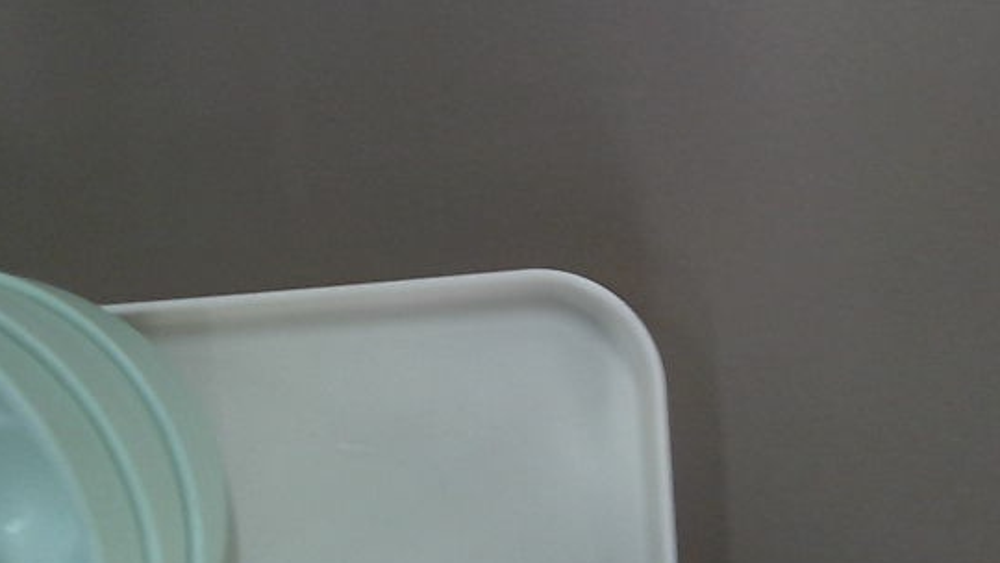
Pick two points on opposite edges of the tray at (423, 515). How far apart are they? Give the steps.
Real span ≈ 12.8 cm
Edge pixels: (234, 528), (668, 499)
Span in pixels = √((668 − 234)² + (528 − 499)²) = 435 px
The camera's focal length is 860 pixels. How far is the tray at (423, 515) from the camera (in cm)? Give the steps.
Depth = focal length × real span ÷ span in pixels = 860 × 12.8 ÷ 435 = 25.3 cm
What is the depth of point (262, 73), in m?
0.251
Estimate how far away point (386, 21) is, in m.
0.246
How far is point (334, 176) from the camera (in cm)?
25.0
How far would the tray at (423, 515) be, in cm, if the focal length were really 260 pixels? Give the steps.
Depth = focal length × real span ÷ span in pixels = 260 × 12.8 ÷ 435 = 7.7 cm
